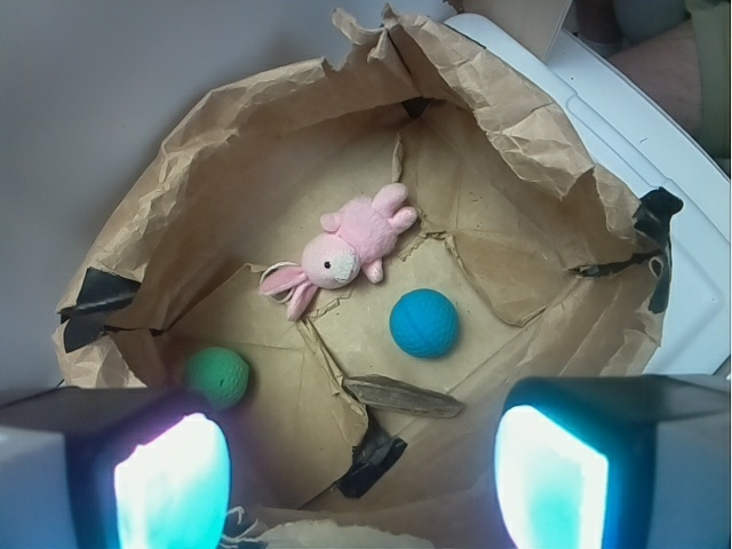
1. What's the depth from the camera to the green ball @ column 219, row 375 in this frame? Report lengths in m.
~0.233 m.
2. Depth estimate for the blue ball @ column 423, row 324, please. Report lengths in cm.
~20.8 cm.
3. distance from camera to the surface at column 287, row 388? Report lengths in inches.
~9.6 in.
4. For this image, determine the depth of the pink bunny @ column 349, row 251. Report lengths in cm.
~22.5 cm.
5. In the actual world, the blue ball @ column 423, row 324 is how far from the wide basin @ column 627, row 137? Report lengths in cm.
~18.8 cm.
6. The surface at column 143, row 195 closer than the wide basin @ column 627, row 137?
Yep.
